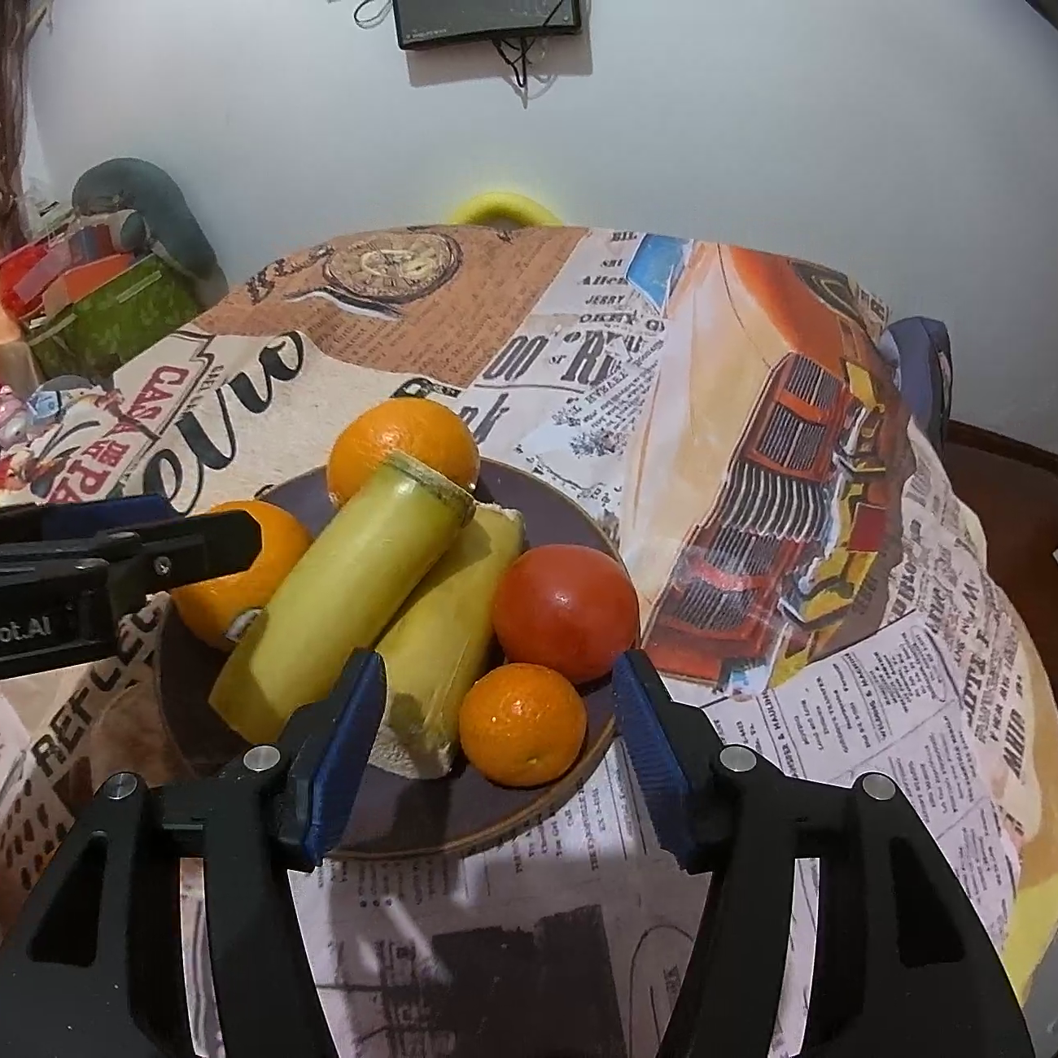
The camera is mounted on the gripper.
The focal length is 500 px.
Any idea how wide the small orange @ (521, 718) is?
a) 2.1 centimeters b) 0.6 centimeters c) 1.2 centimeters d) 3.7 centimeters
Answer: d)
